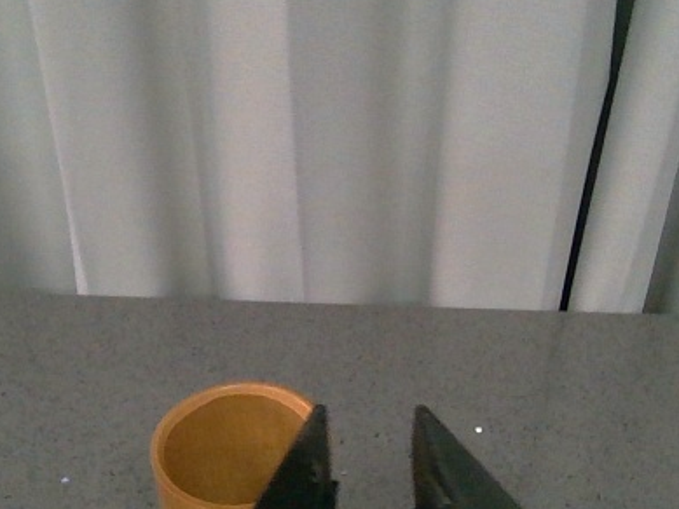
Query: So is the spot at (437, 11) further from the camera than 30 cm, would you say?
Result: Yes
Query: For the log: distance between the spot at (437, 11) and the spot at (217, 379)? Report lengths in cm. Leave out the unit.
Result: 32.9
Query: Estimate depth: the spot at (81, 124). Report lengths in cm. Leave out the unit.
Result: 56.1
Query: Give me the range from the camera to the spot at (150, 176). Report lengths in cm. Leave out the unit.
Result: 59.8
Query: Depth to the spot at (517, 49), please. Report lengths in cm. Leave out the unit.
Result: 52.2
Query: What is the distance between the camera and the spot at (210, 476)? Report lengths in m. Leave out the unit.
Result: 0.339
